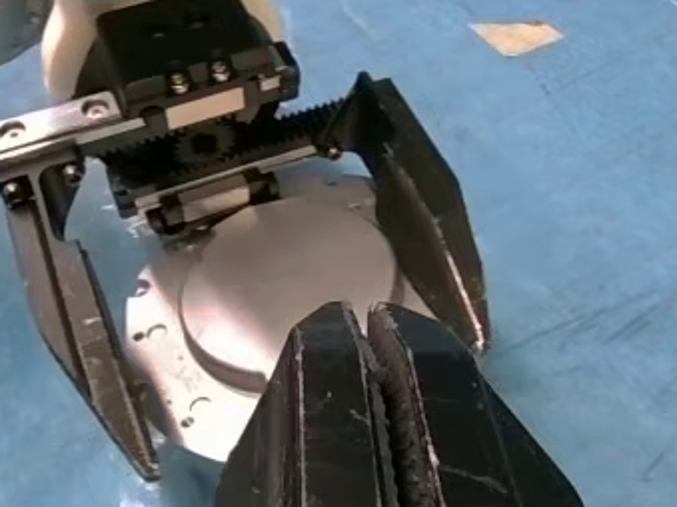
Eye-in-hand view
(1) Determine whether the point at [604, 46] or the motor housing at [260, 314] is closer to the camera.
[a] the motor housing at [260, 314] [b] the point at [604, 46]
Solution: a
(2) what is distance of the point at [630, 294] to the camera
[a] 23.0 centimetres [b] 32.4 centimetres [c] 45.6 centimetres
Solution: a
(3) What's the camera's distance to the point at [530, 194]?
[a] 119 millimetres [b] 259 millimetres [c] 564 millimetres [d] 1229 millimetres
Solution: b
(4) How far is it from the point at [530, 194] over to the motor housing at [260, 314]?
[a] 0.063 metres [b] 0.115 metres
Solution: b
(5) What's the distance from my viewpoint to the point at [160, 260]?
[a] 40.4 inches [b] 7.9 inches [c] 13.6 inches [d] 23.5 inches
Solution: b
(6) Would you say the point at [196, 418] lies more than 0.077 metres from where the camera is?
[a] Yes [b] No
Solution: a
